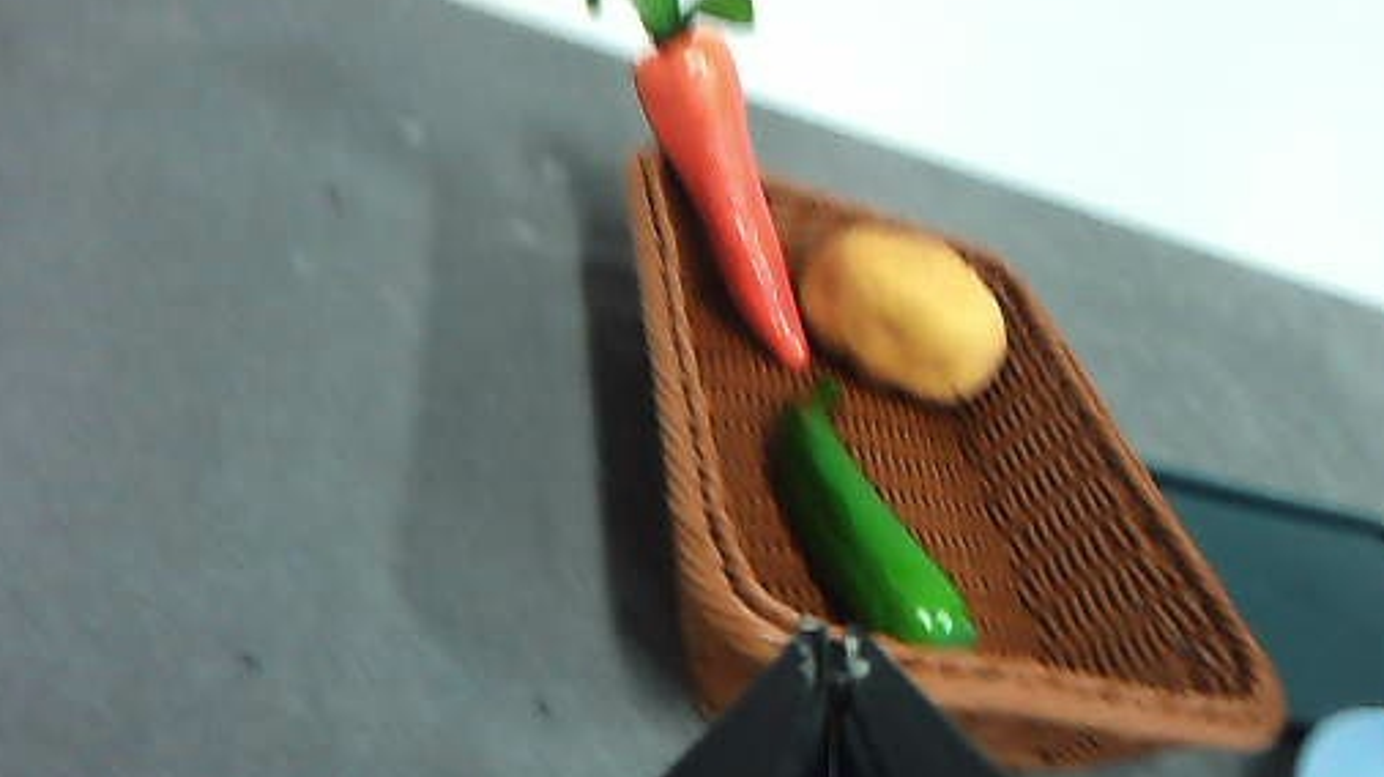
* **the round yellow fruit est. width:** 6.5 cm.
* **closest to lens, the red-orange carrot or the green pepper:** The green pepper.
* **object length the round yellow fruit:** 9.5 cm.
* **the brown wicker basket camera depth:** 41.5 cm.
